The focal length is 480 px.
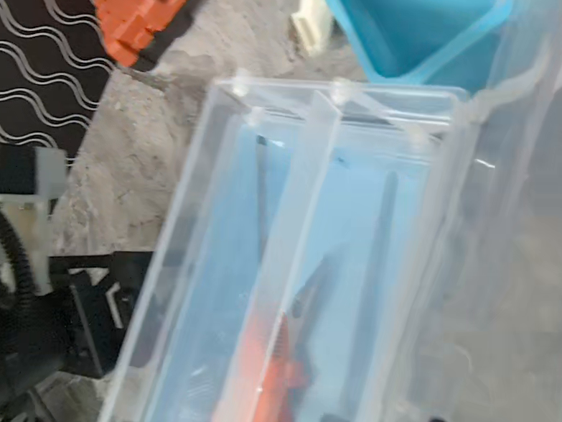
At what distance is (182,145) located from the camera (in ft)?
1.61

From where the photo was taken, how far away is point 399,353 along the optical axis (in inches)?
4.12

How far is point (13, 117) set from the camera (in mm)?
636

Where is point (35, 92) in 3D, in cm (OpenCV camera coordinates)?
(-32.9, -15.0, 64.5)

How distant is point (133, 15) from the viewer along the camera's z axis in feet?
1.68

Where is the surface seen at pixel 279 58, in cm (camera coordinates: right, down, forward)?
(-0.1, -13.1, 43.7)

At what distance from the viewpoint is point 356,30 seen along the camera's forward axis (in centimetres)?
29.6

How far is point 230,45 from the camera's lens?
1.605 feet

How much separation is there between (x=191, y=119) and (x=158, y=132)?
0.171ft

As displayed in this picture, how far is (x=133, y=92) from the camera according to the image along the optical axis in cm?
57.9

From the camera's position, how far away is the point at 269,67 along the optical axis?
442mm

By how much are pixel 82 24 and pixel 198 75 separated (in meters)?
0.27

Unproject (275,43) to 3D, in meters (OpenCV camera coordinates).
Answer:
(-0.005, -0.147, 0.446)

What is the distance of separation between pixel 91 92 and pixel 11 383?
0.51 meters

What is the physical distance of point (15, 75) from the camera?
24.56 inches
